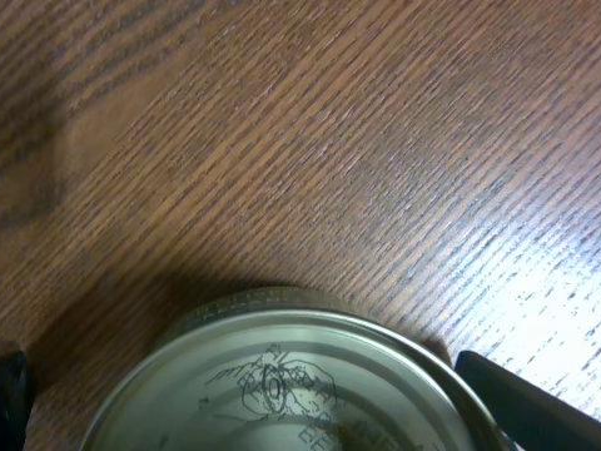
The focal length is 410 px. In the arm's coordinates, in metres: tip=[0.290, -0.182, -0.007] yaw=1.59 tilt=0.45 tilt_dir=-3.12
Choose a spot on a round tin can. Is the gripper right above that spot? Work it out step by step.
Round tin can: pixel (273, 373)
Spot straight below the gripper: (242, 373)
Gap right in the image ≈ 0.005 m
Gap up in the image ≈ 0.010 m
Image right, in the arm's axes = (cos(yaw), sin(yaw)) = (cos(1.59), sin(1.59)) = (-0.019, 1.000)
Image up, in the arm's axes = (-sin(yaw), cos(yaw)) = (-1.000, -0.019)
Move = gap right * image right + gap up * image up = 0.005 * (-0.019, 1.000) + 0.010 * (-1.000, -0.019) = (-0.010, 0.005) m
Target = tip + move = (0.290, -0.182) + (-0.010, 0.005) = (0.280, -0.177) m
Distance to move = sqrt((-0.010)^2 + 0.005^2) = 0.011 m
Lined up (within 0.02 m)? 0.011 < 0.02, so yes
